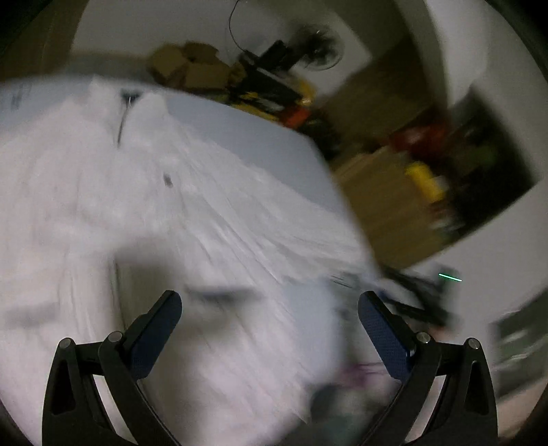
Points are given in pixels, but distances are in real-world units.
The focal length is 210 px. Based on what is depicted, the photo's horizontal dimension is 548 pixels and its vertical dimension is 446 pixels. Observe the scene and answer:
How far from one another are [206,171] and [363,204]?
4.882 ft

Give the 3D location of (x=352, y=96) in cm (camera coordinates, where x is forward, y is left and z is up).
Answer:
(180.8, -88.0, 144.8)

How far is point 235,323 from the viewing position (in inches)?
12.20

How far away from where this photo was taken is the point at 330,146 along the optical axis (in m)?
1.791

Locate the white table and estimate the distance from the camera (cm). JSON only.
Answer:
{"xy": [260, 144], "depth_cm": 59.7}

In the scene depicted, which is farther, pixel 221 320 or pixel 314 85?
pixel 314 85

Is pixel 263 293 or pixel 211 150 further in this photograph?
pixel 211 150

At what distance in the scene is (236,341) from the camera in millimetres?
295

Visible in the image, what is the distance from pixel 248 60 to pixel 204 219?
1519mm

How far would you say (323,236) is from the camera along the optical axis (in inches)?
21.82

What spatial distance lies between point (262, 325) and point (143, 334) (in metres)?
0.297

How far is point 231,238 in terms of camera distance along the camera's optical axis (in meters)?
0.379

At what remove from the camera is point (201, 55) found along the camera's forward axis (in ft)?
3.322

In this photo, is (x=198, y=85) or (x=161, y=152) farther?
(x=198, y=85)

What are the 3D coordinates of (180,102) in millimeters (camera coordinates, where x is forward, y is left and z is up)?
(467, 247, 357)

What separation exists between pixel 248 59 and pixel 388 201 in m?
1.527

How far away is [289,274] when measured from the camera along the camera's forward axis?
1.405 feet

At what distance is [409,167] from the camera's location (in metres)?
1.275
